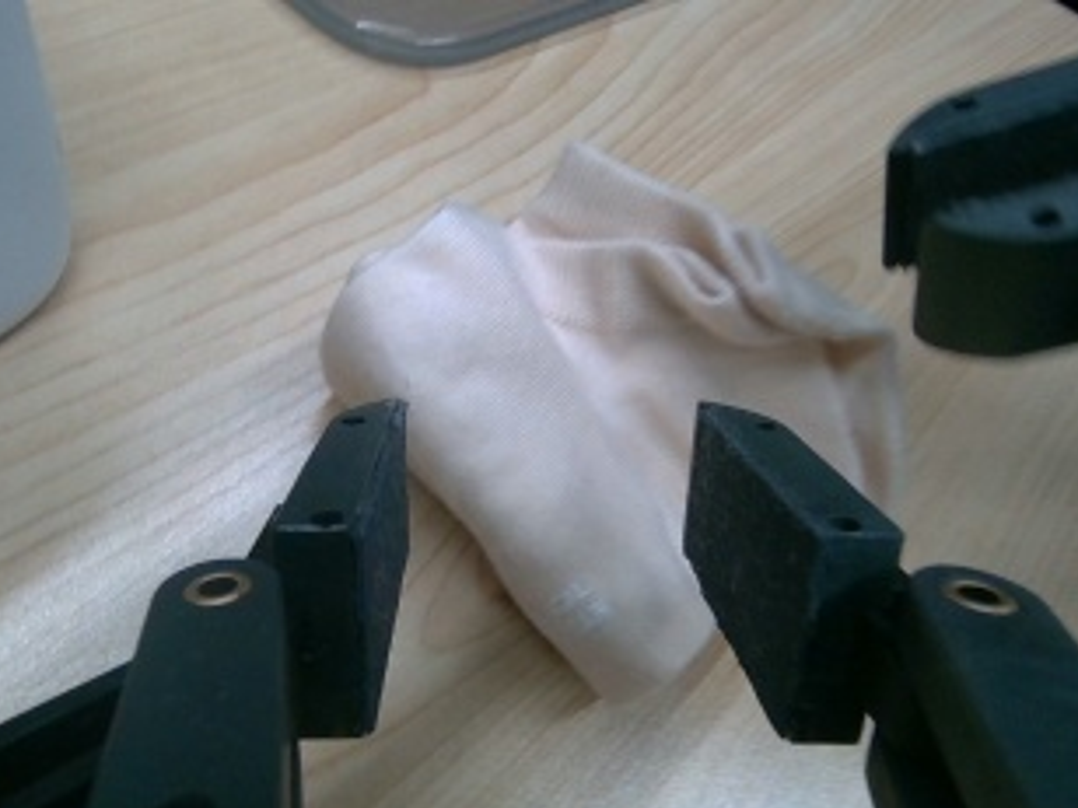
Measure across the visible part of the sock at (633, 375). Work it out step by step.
True size ≈ 6.8 cm
Opposite edges: (466, 530), (772, 248)
Size in pixels = √((772 − 466)² + (530 − 248)²) = 416 px
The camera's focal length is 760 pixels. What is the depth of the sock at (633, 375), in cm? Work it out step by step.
Distance = focal length × true size ÷ size in pixels = 760 × 6.8 ÷ 416 = 12.4 cm
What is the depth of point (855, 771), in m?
0.138
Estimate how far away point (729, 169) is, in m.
0.232
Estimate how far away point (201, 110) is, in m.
0.195
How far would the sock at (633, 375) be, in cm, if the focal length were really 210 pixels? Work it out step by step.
Distance = focal length × true size ÷ size in pixels = 210 × 6.8 ÷ 416 = 3.4 cm
